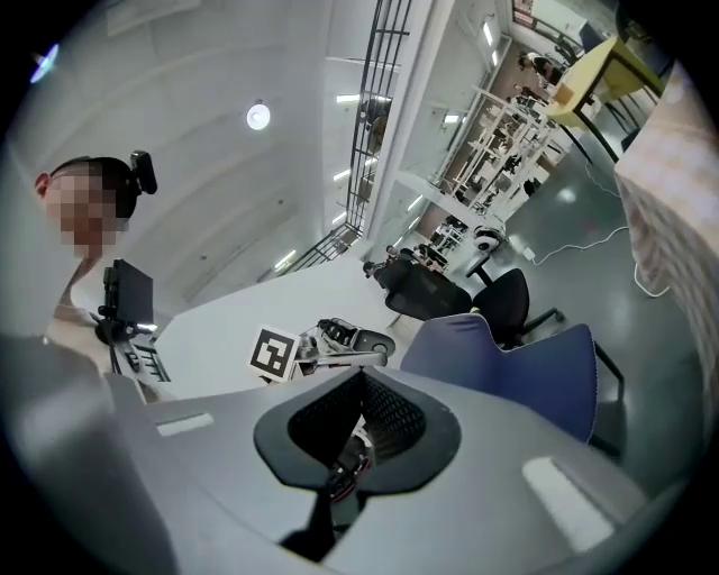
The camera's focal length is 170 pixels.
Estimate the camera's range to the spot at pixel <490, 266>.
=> Around 238.2 centimeters
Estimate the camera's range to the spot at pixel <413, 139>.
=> Around 281.2 centimeters
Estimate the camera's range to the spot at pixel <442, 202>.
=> Around 307.7 centimeters
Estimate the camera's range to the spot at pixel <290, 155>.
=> Around 414.6 centimeters
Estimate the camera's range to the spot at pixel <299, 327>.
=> Around 246.8 centimeters
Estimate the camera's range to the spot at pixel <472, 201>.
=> Around 277.0 centimeters
